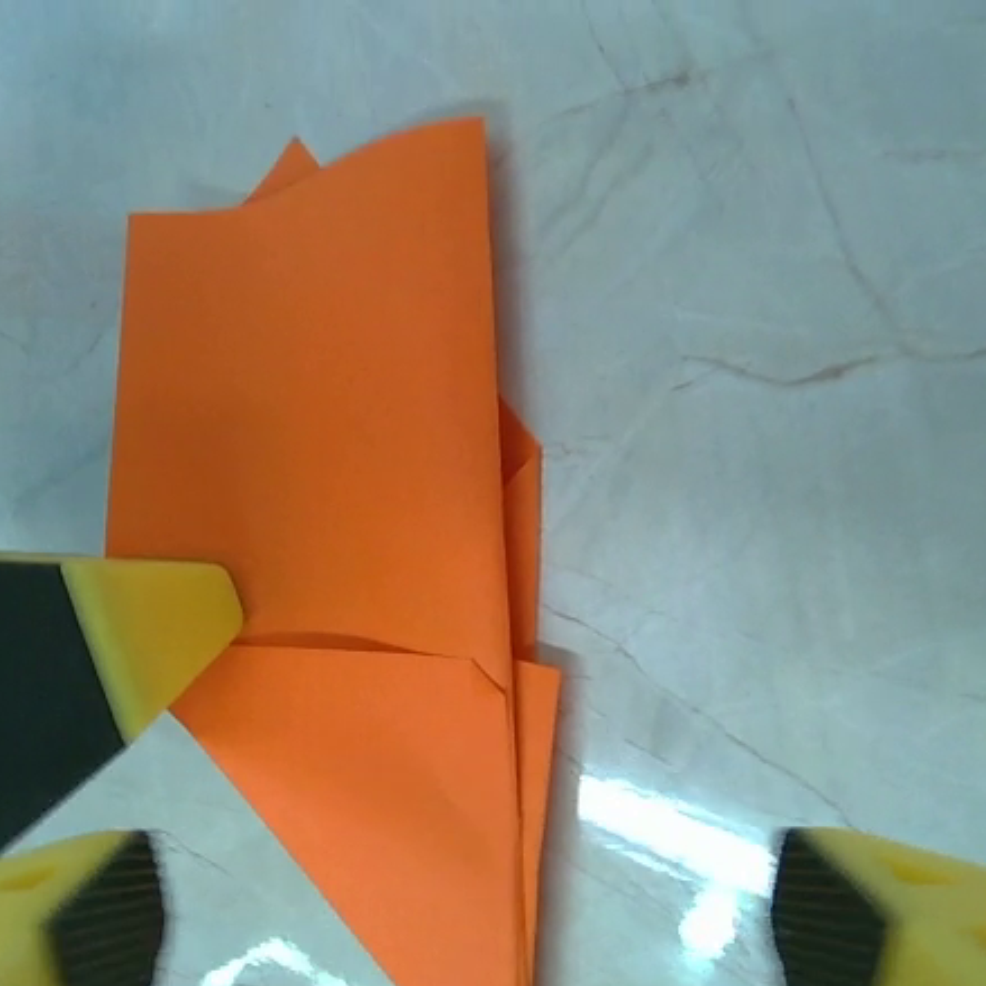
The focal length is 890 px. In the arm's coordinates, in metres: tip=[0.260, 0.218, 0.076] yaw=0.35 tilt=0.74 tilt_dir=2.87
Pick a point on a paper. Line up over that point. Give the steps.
Paper: at (315, 443)
Spot straight below the gripper: (707, 729)
Error right in the image ≈ -0.081 m
Error up in the image ≈ 0.051 m
Image right, in the arm's axes = (cos(yaw), sin(yaw)) = (cos(0.35), sin(0.35)) = (0.939, 0.343)
Image up, in the arm's axes = (-sin(yaw), cos(yaw)) = (-0.343, 0.939)
Move = error right × image right + error up × image up = -0.081 × (0.939, 0.343) + 0.051 × (-0.343, 0.939) = (-0.094, 0.020) m
New position = tip + move = (0.260, 0.218) + (-0.094, 0.020) = (0.166, 0.238) m
Distance to move = √((-0.094)² + 0.020²) = 0.096 m
Lined up to begin with (within 0.02 m)? 0.096 ≥ 0.02, so no
